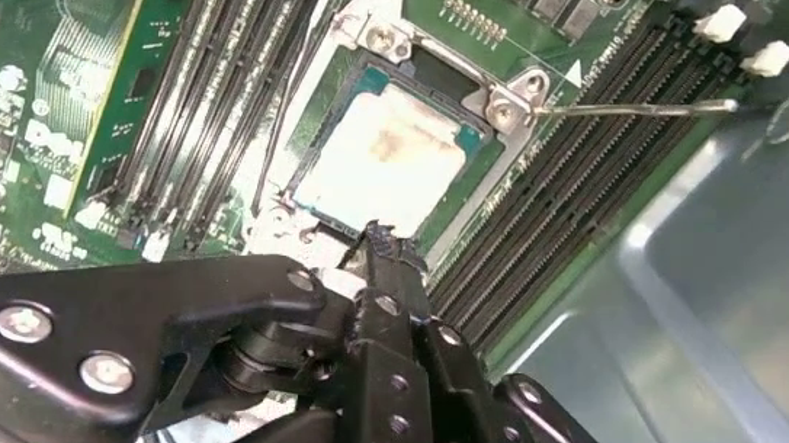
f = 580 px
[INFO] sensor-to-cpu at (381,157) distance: 191 millimeters
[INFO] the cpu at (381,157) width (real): 44 millimeters
